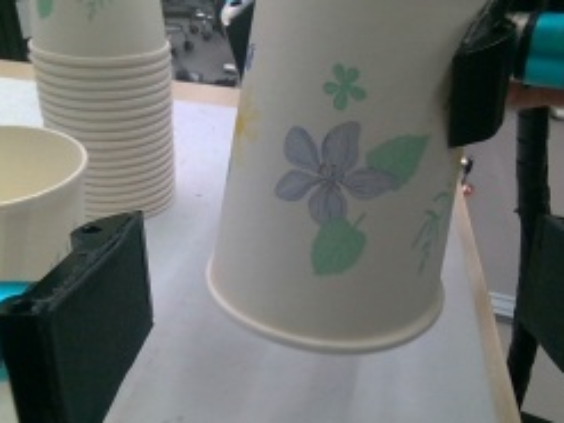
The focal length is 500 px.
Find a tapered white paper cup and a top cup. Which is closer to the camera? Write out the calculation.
Tapered white paper cup: at (341, 186), depth ≈ 10.9 cm
Top cup: at (94, 3), depth ≈ 23.1 cm
Compare the depths: 10.9 < 23.1
Closer: tapered white paper cup
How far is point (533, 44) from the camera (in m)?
0.103
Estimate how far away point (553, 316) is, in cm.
9.1
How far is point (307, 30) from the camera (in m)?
0.101
